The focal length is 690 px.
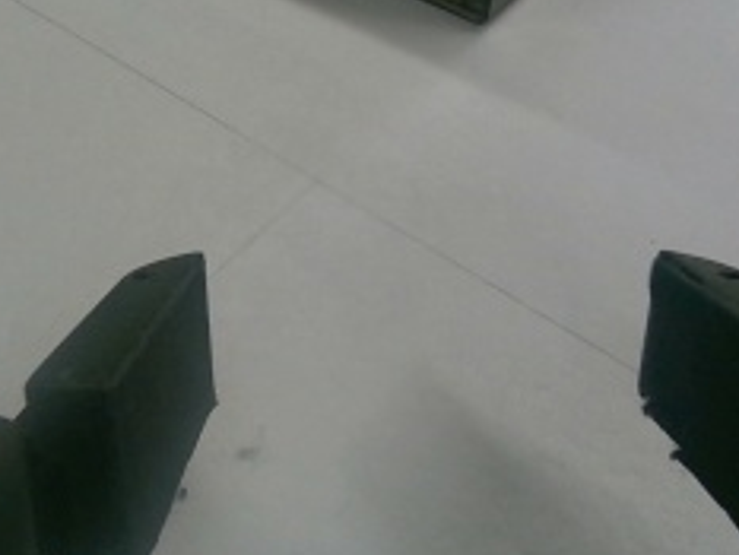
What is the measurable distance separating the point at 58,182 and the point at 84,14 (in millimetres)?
69

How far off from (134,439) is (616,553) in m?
0.09

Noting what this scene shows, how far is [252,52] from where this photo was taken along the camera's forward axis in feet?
0.66

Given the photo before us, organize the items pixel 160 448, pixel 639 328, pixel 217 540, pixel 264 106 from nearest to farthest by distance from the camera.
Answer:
pixel 160 448 < pixel 217 540 < pixel 639 328 < pixel 264 106

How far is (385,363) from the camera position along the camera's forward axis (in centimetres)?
14.7

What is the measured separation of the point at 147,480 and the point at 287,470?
0.06 metres

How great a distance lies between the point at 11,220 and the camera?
0.544 feet

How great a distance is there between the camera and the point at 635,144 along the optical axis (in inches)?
7.22

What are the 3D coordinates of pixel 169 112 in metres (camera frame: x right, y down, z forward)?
(-0.055, -0.045, 0.187)

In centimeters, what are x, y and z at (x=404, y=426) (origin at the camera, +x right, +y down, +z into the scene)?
(0.7, 3.0, 13.9)

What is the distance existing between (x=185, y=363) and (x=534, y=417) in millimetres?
79

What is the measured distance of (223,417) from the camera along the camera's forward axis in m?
0.14

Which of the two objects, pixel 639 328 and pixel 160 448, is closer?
pixel 160 448

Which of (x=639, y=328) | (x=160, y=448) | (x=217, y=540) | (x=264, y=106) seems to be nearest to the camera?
(x=160, y=448)

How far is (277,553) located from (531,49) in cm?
15.5

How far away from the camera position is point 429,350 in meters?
0.15

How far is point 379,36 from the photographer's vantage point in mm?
206

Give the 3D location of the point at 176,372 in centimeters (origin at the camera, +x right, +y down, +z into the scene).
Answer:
(-2.4, 1.2, 8.6)

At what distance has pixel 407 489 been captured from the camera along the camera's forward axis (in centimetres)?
13.2

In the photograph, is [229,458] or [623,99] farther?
[623,99]

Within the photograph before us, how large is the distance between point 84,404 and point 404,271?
10.0cm

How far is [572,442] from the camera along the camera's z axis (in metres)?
0.14

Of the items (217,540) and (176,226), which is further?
(176,226)
